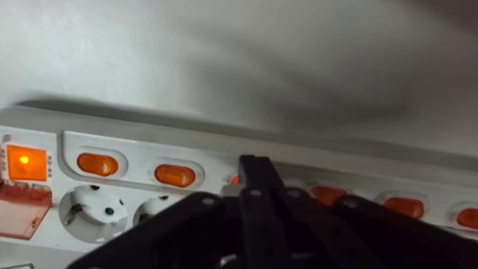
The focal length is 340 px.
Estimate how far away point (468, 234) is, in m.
0.19
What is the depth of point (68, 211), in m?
0.20
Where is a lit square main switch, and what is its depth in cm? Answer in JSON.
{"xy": [27, 163], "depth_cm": 18.7}
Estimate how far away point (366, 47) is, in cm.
19.1
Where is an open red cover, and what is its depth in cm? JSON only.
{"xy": [13, 211], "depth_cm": 18.2}
